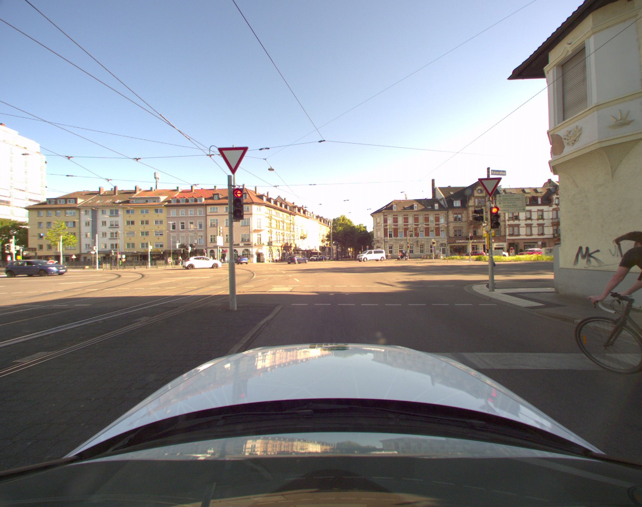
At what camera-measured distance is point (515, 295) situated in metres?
7.79

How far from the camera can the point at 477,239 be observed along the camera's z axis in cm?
5504

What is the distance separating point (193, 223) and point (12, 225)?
5648cm

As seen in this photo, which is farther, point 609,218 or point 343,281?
point 343,281

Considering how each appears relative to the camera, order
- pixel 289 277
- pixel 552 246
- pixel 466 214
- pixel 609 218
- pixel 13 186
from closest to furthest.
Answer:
pixel 609 218 → pixel 552 246 → pixel 289 277 → pixel 466 214 → pixel 13 186

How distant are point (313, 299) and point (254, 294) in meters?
2.27

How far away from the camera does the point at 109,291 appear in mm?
10398

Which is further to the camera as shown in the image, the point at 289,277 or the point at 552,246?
the point at 289,277

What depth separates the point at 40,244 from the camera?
193ft

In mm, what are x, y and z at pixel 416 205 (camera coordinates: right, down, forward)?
(21853, -11148, 57604)

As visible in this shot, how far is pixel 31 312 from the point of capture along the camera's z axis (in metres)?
6.37

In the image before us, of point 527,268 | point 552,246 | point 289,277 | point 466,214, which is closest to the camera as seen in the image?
point 552,246

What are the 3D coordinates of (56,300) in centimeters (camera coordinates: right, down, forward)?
(-935, 166, 834)

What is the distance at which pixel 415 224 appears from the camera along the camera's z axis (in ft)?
188

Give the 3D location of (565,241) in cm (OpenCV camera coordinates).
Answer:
(736, -31, 736)

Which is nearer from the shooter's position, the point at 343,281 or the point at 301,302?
the point at 301,302

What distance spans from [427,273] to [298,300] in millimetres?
11540

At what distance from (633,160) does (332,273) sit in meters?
13.6

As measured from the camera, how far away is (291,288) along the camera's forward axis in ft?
32.6

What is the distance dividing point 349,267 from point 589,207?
17155 millimetres

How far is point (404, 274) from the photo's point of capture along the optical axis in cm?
1544

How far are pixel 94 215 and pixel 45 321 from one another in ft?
242

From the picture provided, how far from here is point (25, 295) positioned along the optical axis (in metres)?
9.92
